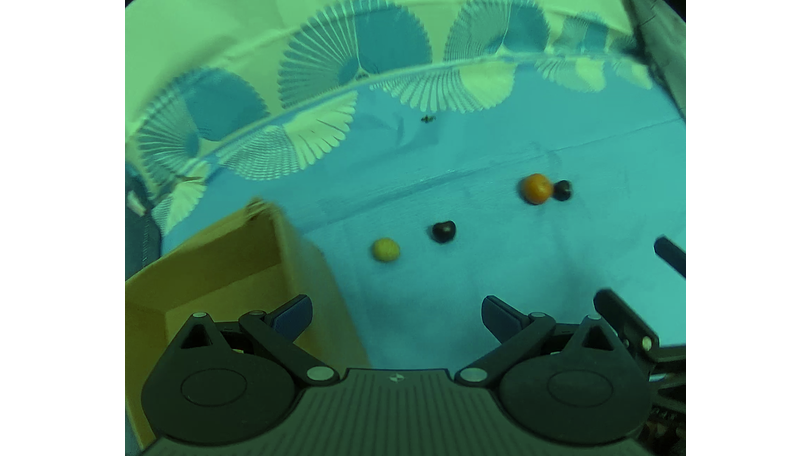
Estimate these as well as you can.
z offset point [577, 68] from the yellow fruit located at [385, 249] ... 10.9 cm.
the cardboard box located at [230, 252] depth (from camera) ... 21.0 cm.
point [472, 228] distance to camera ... 29.2 cm.
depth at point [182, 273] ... 20.2 cm.
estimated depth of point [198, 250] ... 18.6 cm.
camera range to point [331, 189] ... 32.8 cm.
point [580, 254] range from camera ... 26.4 cm.
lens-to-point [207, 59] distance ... 24.1 cm.
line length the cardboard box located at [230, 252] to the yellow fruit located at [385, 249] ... 16.0 cm.
